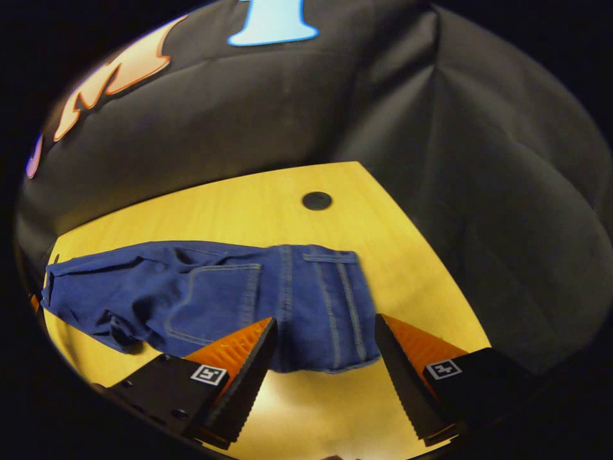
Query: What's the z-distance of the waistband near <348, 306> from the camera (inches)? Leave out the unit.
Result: 7.7
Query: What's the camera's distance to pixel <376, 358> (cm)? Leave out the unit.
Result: 15.5
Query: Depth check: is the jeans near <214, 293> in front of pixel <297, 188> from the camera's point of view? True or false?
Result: true
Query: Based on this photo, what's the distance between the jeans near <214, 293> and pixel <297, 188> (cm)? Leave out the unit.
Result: 28.0
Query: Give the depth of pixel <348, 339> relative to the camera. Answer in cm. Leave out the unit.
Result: 16.6
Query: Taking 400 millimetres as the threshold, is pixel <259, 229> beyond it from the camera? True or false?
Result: false
